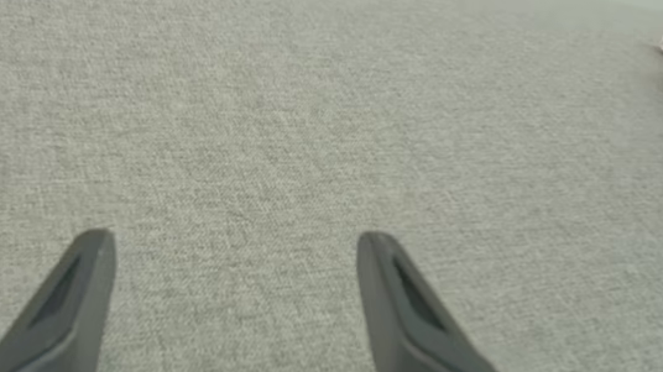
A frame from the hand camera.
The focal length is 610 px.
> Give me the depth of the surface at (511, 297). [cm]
about 17.9 centimeters
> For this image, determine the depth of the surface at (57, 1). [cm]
about 20.7 centimeters
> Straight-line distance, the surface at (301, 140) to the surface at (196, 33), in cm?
about 6.5 centimeters
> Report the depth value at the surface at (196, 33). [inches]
about 8.8 inches
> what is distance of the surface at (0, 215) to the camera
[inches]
about 5.2 inches
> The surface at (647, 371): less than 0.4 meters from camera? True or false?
true
